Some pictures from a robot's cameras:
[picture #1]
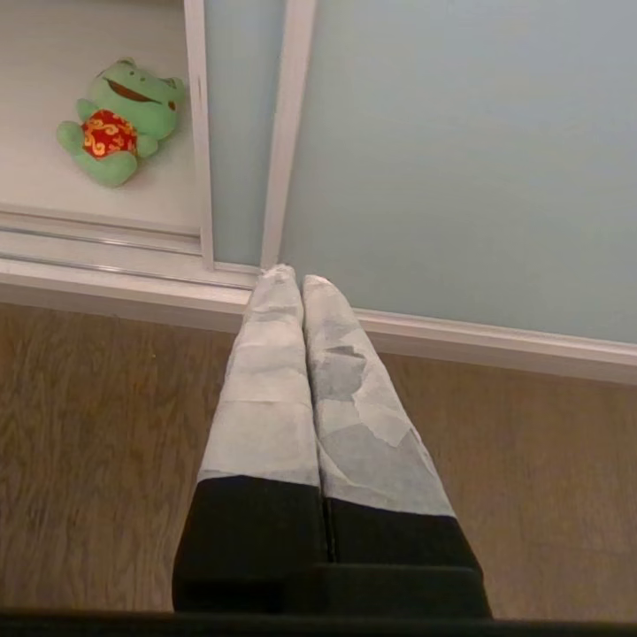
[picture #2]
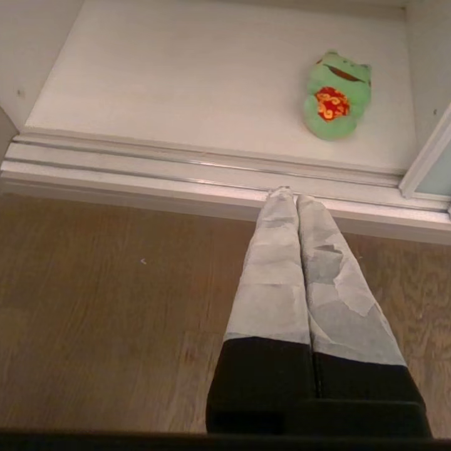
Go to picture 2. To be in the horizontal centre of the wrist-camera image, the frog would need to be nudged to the left.
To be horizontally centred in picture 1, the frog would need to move right.
